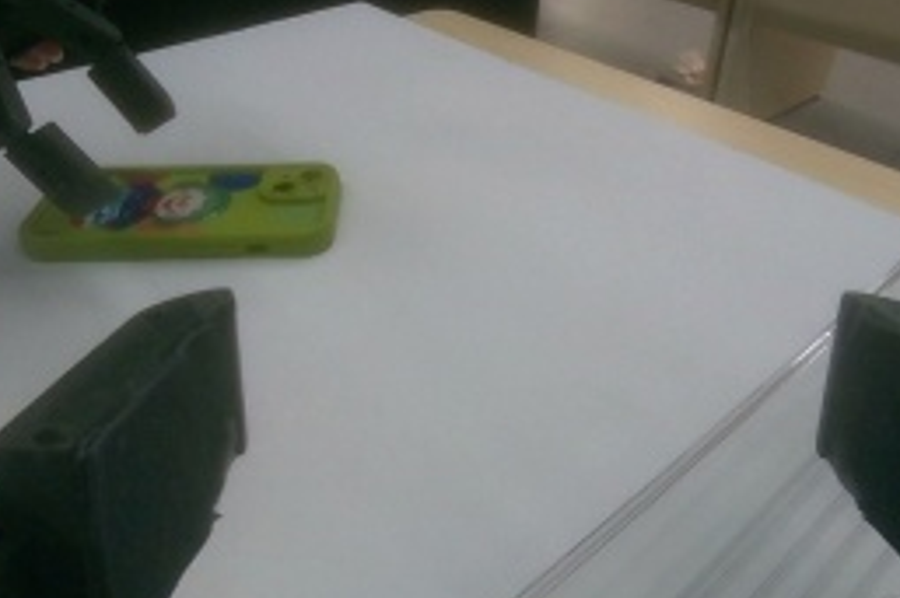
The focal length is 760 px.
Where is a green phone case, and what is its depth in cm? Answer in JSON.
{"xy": [194, 211], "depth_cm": 38.0}
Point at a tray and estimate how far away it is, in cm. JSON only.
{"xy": [737, 592], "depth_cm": 22.9}
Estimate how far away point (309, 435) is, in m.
0.279
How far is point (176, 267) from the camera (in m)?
0.363
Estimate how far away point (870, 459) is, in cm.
8.9
